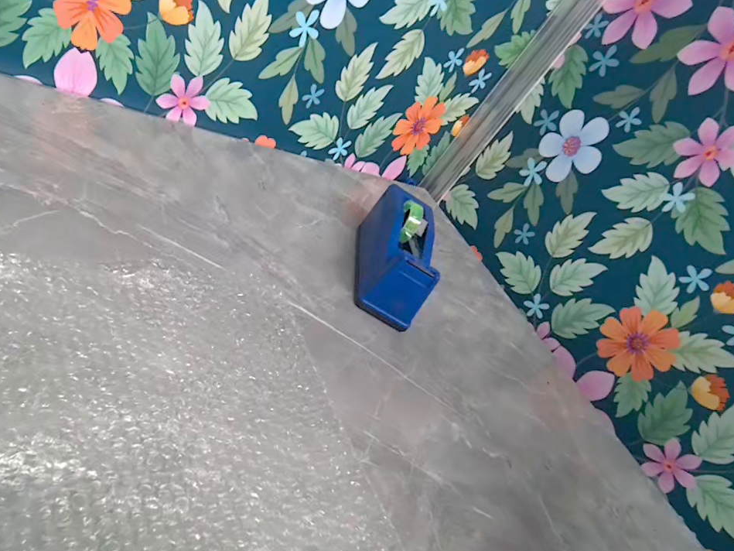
Measured from the camera, the farther of the surface at [252, 157] and the surface at [285, 329] is the surface at [252, 157].
In this image, the surface at [714, 315] is behind the surface at [282, 254] by roughly 0.17 metres.
The distance from the camera to the surface at [470, 104] is 0.85 metres.
The surface at [595, 290] has a depth from the camera of 0.76 metres.
The surface at [543, 11] lies at roughly 0.81 metres from the camera.
